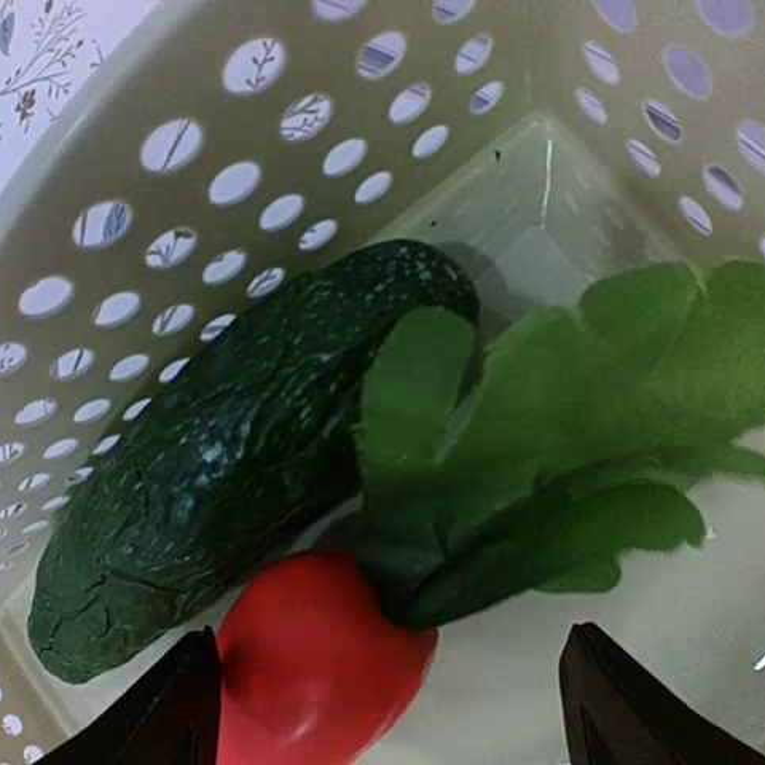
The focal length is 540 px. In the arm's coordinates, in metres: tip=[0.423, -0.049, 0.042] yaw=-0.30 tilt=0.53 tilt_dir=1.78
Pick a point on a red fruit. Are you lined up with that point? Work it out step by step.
Red fruit: pixel (322, 673)
Going straight down, the gripper lands at: (390, 657)
Offset right in the image: about -0.011 m
Offset up in the image: about -0.002 m
Image right, in the arm's axes = (cos(yaw), sin(yaw)) = (cos(-0.30), sin(-0.30)) = (0.955, -0.296)
Image up, in the arm's axes = (-sin(yaw), cos(yaw)) = (0.296, 0.955)
Move = offset right * image right + offset up * image up = -0.011 * (0.955, -0.296) + (-0.002) * (0.296, 0.955) = (-0.011, 0.001) m
New position = tip + move = (0.423, -0.049) + (-0.011, 0.001) = (0.412, -0.048) m
Length of the move = sqrt((-0.011)^2 + 0.001^2) = 0.011 m
Lined up (within 0.02 m)? 0.011 < 0.02, so yes
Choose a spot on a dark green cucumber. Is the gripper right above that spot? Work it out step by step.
Dark green cucumber: pixel (241, 455)
Going straight down, the gripper lands at: (390, 657)
Offset right in the image: about -0.025 m
Offset up in the image: about 0.039 m
Image right, in the arm's axes = (cos(yaw), sin(yaw)) = (cos(-0.30), sin(-0.30)) = (0.955, -0.296)
Image up, in the arm's axes = (-sin(yaw), cos(yaw)) = (0.296, 0.955)
Move = offset right * image right + offset up * image up = -0.025 * (0.955, -0.296) + 0.039 * (0.296, 0.955) = (-0.012, 0.045) m
New position = tip + move = (0.423, -0.049) + (-0.012, 0.045) = (0.411, -0.004) m
Length of the move = sqrt((-0.012)^2 + 0.045^2) = 0.047 m
Lined up (within 0.02 m)? 0.047 >= 0.02, so no
